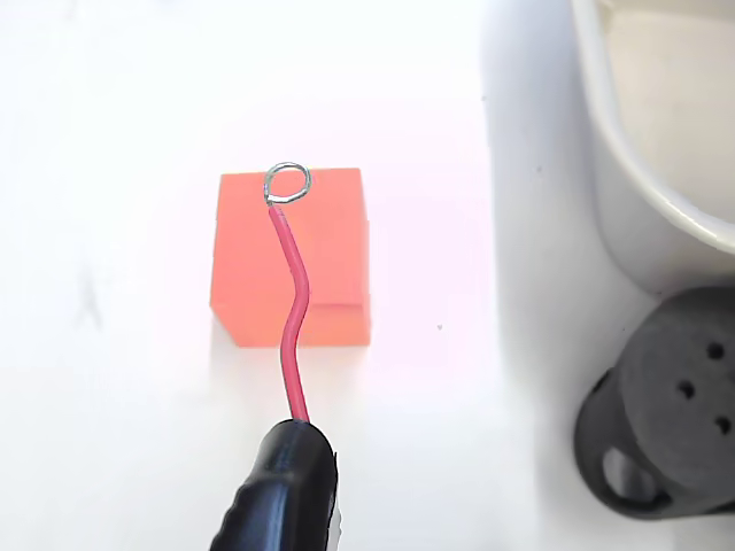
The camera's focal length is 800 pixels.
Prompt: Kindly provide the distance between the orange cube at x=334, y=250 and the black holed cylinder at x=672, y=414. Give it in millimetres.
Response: It comes to 118 mm.

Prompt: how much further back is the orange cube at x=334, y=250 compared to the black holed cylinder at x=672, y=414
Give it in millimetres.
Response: 52 mm behind.

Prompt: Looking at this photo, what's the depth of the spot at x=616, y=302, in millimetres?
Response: 294 mm.

